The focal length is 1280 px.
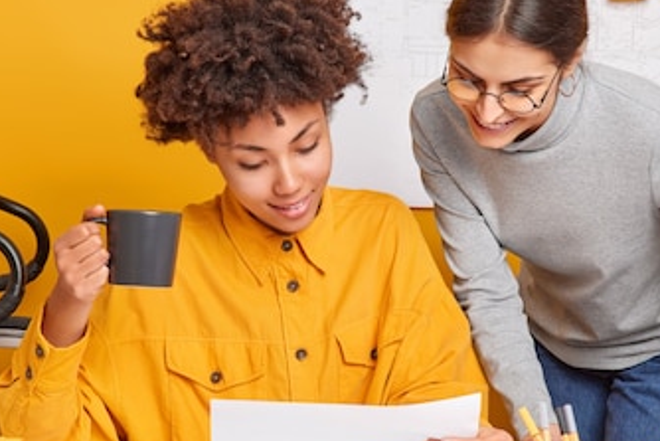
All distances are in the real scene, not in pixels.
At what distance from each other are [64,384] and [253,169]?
0.38 m

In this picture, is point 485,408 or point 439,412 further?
point 485,408

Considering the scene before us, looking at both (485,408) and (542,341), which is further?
(542,341)

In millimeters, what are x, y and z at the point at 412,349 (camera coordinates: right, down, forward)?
(117, 183, 1831)

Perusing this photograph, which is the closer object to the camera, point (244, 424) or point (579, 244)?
point (244, 424)

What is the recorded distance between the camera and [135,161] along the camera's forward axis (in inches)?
104

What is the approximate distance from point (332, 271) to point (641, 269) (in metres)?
0.53

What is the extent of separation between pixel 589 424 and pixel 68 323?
1012mm

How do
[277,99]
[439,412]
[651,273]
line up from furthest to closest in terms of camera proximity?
1. [651,273]
2. [277,99]
3. [439,412]

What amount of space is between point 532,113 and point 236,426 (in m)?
0.71

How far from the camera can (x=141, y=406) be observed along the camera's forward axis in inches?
71.6

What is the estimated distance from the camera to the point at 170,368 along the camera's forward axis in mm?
1823

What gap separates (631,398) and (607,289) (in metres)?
0.20

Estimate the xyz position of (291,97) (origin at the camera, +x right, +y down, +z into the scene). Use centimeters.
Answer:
(-5, -17, 174)

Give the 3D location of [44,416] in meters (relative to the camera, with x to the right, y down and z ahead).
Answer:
(-0.37, 0.25, 1.65)

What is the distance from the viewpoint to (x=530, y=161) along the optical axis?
6.47 feet

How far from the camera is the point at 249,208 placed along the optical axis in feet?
5.96

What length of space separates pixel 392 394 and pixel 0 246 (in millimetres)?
738

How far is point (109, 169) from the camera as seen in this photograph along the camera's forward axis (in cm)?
263

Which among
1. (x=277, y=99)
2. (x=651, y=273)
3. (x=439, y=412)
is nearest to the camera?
(x=439, y=412)

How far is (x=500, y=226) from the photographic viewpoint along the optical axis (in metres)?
2.03

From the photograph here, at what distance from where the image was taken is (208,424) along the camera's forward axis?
1831 millimetres

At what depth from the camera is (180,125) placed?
183 cm
